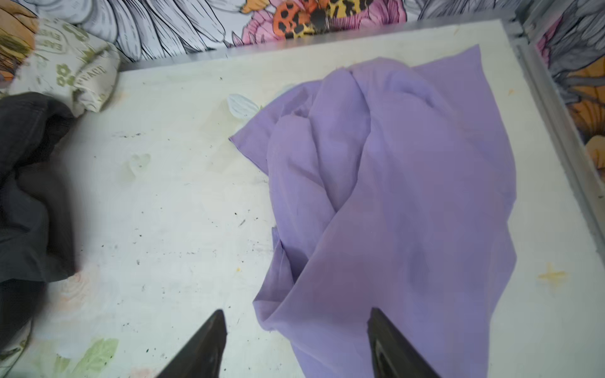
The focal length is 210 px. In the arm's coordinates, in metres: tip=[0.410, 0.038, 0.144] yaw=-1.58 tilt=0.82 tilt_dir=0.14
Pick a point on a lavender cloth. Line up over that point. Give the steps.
Lavender cloth: pixel (381, 148)
Spot straight below the gripper: (305, 308)
Gap right in the picture: about 0.071 m
Gap up in the picture: about 0.125 m
Picture right, in the arm's axes = (cos(yaw), sin(yaw)) = (cos(-1.58), sin(-1.58)) = (-0.009, -1.000)
Picture up, in the arm's axes = (-sin(yaw), cos(yaw)) = (1.000, -0.009)
Move = gap right * picture right + gap up * picture up = 0.071 * (-0.009, -1.000) + 0.125 * (1.000, -0.009) = (0.124, -0.072) m
Target = tip + move = (0.410, 0.038) + (0.124, -0.072) = (0.534, -0.034) m
Length of the move = sqrt(0.124^2 + (-0.072)^2) = 0.143 m
Lined up to begin with (within 0.02 m)? 0.143 >= 0.02, so no
